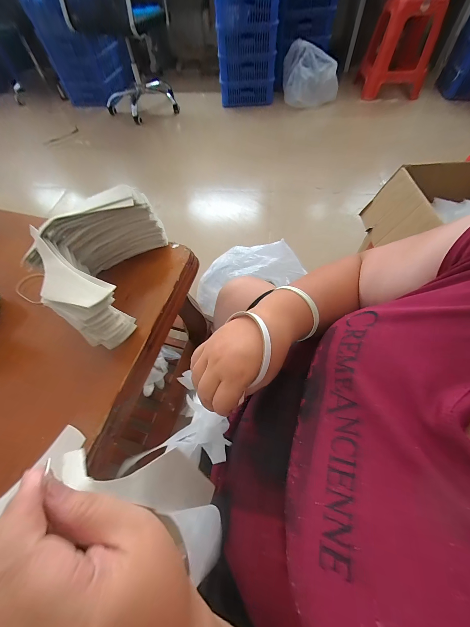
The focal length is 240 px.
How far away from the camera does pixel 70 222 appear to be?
42.7 centimetres

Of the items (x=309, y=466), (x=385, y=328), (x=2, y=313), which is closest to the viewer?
(x=309, y=466)

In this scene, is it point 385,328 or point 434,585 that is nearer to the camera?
point 434,585

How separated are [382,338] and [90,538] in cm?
24.3

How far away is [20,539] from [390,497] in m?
0.196

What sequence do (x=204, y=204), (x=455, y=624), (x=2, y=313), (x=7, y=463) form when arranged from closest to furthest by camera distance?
(x=455, y=624), (x=7, y=463), (x=2, y=313), (x=204, y=204)

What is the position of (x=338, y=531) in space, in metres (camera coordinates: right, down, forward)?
(0.066, 0.138, 0.154)

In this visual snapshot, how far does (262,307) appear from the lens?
27.9 cm

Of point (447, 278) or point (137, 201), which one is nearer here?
point (447, 278)

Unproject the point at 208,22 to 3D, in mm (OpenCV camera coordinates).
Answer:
(-173, -1927, 1612)

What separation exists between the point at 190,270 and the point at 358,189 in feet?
3.786

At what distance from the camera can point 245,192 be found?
1293 mm

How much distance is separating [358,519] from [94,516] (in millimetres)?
158

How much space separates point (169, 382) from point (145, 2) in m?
2.186

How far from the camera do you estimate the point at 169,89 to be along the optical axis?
1.629 m

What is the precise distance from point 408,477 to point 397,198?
29.22 inches

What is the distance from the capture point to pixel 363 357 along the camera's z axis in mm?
210

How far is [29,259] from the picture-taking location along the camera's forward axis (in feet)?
1.308

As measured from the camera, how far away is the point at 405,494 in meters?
0.147

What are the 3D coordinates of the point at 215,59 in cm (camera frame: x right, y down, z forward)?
(-14.8, -195.1, 186.3)

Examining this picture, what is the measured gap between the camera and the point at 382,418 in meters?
0.175

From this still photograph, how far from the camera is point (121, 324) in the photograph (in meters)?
0.396

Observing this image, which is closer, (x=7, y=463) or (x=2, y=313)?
(x=7, y=463)
